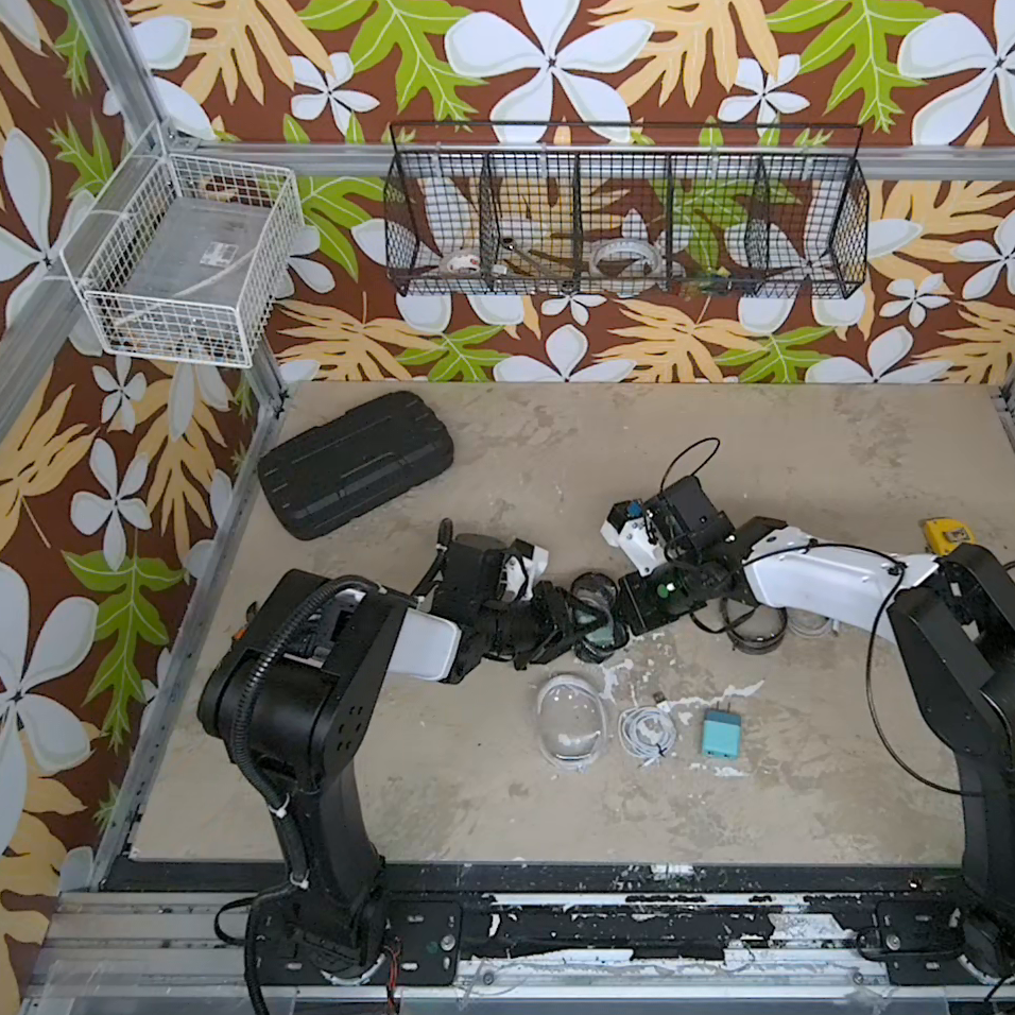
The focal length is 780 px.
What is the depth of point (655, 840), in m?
0.827
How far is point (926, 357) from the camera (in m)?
1.230
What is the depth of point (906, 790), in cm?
85.5
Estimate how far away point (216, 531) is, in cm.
111.6
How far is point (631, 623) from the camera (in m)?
0.858
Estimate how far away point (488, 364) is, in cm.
123.6
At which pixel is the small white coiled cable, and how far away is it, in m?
(650, 733), 0.891 m
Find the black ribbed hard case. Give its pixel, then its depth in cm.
(396, 440), 109.8 cm
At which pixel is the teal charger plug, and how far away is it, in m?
(722, 733), 0.873 m
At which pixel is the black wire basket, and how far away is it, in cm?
(584, 210), 99.8 cm
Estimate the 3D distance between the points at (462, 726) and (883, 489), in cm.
66.3
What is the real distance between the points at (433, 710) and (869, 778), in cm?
50.1
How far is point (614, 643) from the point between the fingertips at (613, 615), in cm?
3.4
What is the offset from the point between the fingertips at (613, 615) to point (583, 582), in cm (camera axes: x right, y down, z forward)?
-3.7, -3.9, 1.2
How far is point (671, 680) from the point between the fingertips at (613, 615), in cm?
10.4
